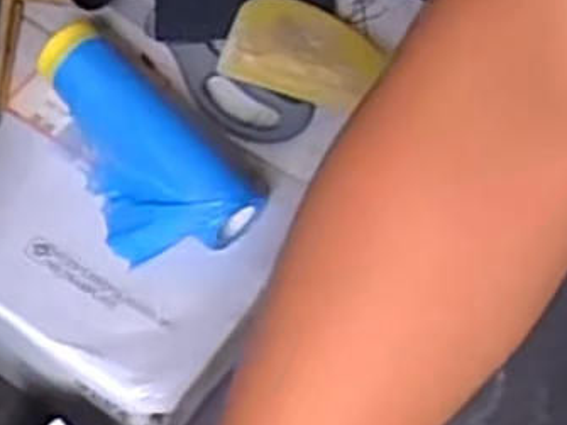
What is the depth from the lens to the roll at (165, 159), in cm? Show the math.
Edges: (42, 47), (238, 237)
Real span across the line of sight ≈ 15.8 cm
Apparent span = √((238 - 42)² + (237 - 47)²) = 273 px
Focal length ≈ 1090 px
Distance from the camera = focal length · real span / apparent span = 1090 · 15.8 / 273 = 63.1 cm
